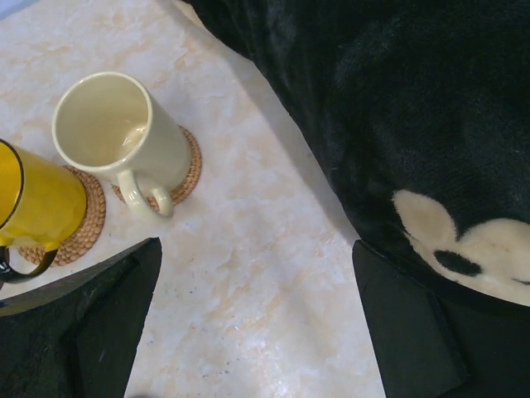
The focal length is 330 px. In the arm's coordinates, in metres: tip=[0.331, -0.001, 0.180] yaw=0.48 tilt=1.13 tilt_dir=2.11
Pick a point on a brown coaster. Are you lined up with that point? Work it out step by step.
Brown coaster: at (85, 236)
Going straight down, the gripper lands at: (281, 266)
Gap right in the image ≈ -0.197 m
Gap up in the image ≈ 0.029 m
Image right, in the arm's axes = (cos(yaw), sin(yaw)) = (cos(0.48), sin(0.48)) = (0.887, 0.462)
Image up, in the arm's axes = (-sin(yaw), cos(yaw)) = (-0.462, 0.887)
Move = gap right · image right + gap up · image up = -0.197 · (0.887, 0.462) + 0.029 · (-0.462, 0.887) = (-0.188, -0.065) m
Target = tip + move = (0.331, -0.001) + (-0.188, -0.065) = (0.143, -0.066) m
Length of the move = √((-0.188)² + (-0.065)²) = 0.199 m
Lined up (within 0.02 m)? 0.199 ≥ 0.02, so no
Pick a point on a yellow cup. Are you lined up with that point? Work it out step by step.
Yellow cup: at (43, 198)
Going straight down, the gripper lands at: (281, 266)
Gap right in the image ≈ -0.191 m
Gap up in the image ≈ 0.051 m
Image right, in the arm's axes = (cos(yaw), sin(yaw)) = (cos(0.48), sin(0.48)) = (0.887, 0.462)
Image up, in the arm's axes = (-sin(yaw), cos(yaw)) = (-0.462, 0.887)
Move = gap right · image right + gap up · image up = -0.191 · (0.887, 0.462) + 0.051 · (-0.462, 0.887) = (-0.193, -0.043) m
Target = tip + move = (0.331, -0.001) + (-0.193, -0.043) = (0.138, -0.044) m
Length of the move = √((-0.193)² + (-0.043)²) = 0.198 m
Lined up (within 0.02 m)? 0.198 ≥ 0.02, so no
